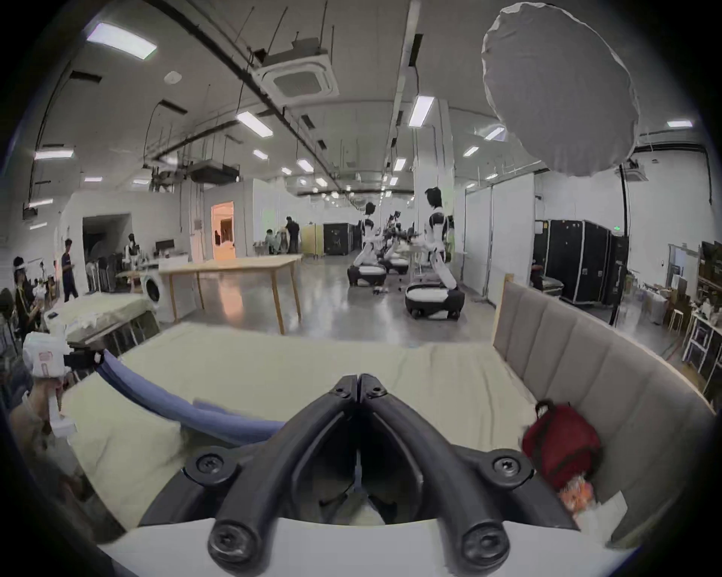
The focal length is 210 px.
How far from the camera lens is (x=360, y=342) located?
106.7 centimetres

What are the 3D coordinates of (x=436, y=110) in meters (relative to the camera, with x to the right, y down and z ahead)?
(2.151, -5.100, 4.450)

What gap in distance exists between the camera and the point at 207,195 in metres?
6.057

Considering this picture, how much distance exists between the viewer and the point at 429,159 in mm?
4988

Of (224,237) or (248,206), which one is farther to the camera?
(224,237)

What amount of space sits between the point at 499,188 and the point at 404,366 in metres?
2.837

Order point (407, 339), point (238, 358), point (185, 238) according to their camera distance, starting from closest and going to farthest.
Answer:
point (238, 358) → point (407, 339) → point (185, 238)

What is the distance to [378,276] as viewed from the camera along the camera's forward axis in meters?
3.782

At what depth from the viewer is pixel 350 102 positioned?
4684 mm

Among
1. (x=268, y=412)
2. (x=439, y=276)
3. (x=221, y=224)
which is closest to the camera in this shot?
(x=268, y=412)

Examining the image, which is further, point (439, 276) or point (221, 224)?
point (221, 224)

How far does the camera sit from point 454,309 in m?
2.298

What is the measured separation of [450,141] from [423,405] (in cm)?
646.7

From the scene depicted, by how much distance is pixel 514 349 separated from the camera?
0.736 meters

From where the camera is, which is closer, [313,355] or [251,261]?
[313,355]

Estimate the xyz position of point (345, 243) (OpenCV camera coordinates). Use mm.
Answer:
(-609, -1697, 7887)

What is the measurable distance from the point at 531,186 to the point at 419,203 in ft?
12.987

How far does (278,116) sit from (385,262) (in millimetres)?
3988

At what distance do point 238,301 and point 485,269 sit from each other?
4.054 meters

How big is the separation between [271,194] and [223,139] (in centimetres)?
314.3

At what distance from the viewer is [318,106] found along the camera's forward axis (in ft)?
15.926

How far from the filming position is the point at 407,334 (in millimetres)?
2090

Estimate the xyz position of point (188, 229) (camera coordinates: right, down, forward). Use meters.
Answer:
(-6.057, -2.076, 5.717)
